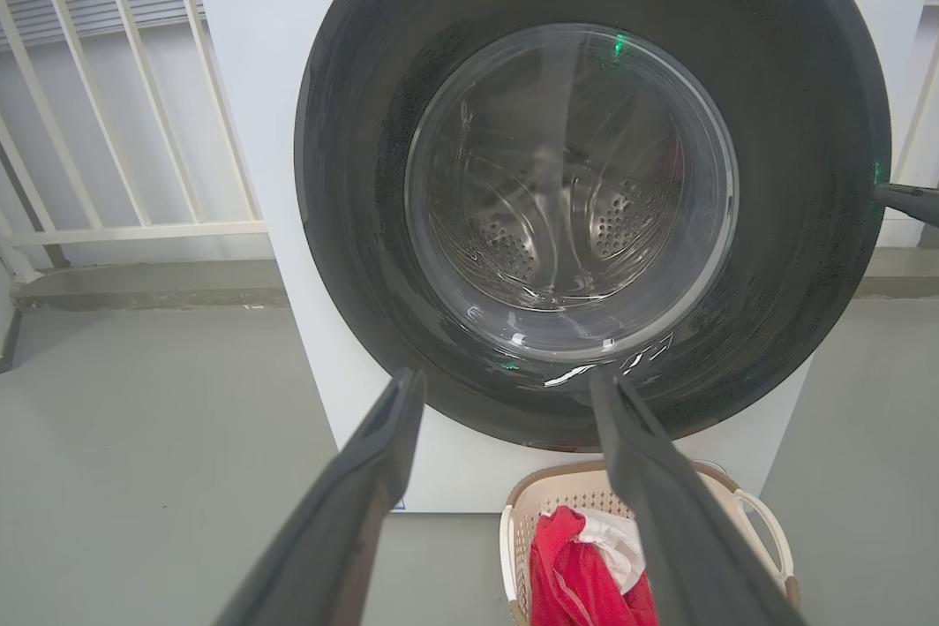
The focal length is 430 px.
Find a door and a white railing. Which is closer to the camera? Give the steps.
Door: at (789, 177), depth ≈ 35.4 cm
White railing: at (118, 230), depth ≈ 121.5 cm
Compare the depths: 35.4 < 121.5
Closer: door
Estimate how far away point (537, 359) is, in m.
0.49
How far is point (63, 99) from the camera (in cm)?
103.8
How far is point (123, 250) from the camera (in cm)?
134.8
